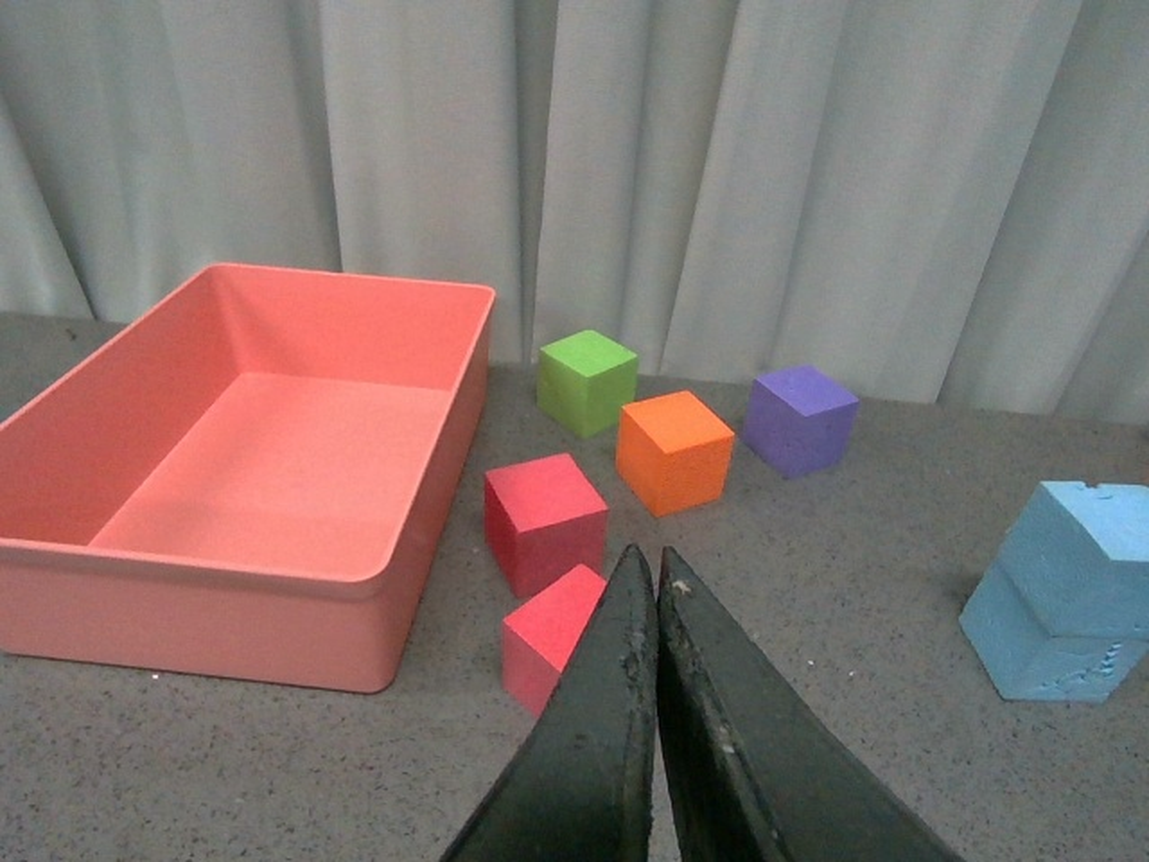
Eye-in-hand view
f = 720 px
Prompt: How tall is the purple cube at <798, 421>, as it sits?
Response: 6.3 cm

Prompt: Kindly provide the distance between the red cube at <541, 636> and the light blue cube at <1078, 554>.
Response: 27.4 cm

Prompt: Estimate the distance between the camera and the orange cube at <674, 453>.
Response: 49.0 cm

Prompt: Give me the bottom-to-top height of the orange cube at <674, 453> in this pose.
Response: 6.3 cm

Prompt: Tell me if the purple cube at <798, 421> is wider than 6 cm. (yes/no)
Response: yes

